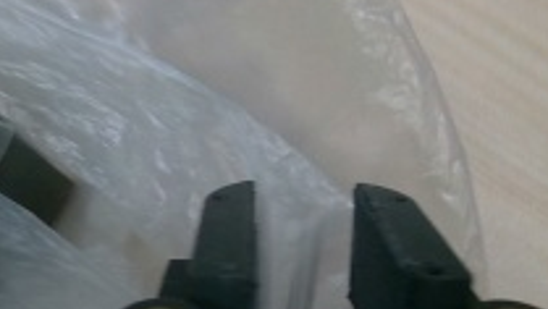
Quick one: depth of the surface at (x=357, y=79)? 13.9 centimetres
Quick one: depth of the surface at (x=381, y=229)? 8.7 centimetres
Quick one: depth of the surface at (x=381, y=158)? 13.5 centimetres
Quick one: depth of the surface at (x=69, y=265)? 11.3 centimetres
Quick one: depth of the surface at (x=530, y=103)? 15.6 centimetres
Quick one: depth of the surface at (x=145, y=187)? 12.0 centimetres
